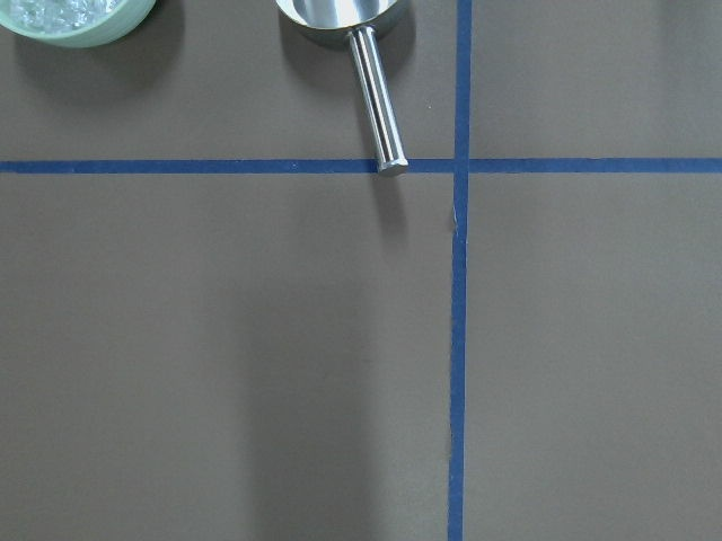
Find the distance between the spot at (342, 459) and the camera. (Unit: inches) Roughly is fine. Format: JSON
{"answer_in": 14}
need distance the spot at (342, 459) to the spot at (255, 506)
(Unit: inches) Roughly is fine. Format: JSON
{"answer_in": 3}
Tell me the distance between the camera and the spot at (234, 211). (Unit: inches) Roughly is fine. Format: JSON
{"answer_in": 15}
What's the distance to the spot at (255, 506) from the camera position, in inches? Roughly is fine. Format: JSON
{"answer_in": 15}
